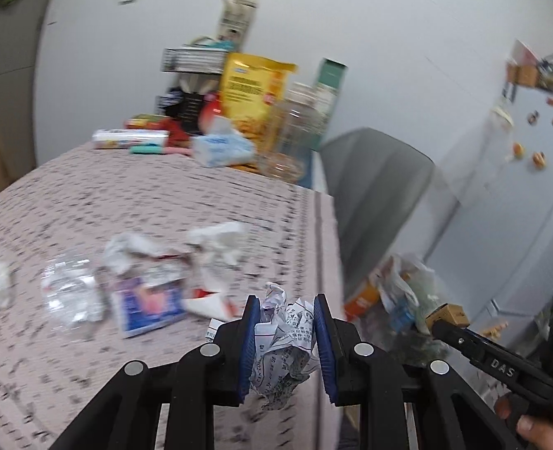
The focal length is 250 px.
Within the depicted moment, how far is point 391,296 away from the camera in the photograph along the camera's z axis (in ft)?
3.35

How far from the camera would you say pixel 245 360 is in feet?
0.25

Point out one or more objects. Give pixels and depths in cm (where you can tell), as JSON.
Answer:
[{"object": "clear plastic wrapper", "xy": [70, 287]}, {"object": "tissue pack", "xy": [223, 147], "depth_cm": 54.9}, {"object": "crumpled printed paper ball", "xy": [285, 342], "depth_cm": 10.1}, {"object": "yellow bag", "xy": [252, 93], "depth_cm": 65.8}, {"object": "table", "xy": [78, 381]}, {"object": "white fridge", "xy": [533, 180]}]

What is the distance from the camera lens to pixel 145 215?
35.6cm

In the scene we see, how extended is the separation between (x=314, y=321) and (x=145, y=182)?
43.8cm

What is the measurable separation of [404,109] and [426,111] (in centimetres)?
9.8

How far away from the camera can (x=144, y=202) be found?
0.38m

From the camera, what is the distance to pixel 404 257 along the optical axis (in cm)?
110.0

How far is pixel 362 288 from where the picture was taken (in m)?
1.11

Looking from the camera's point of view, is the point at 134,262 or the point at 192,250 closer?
the point at 134,262

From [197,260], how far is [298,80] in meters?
0.85

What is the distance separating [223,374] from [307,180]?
60.6cm

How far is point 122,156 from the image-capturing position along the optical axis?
51.5 cm

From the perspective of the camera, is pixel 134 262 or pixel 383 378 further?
pixel 134 262

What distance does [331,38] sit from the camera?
0.77m

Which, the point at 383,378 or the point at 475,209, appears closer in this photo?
the point at 383,378

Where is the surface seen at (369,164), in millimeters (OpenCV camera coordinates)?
(330, -219, 855)

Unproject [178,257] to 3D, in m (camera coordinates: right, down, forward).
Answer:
(-0.123, 0.039, 0.302)
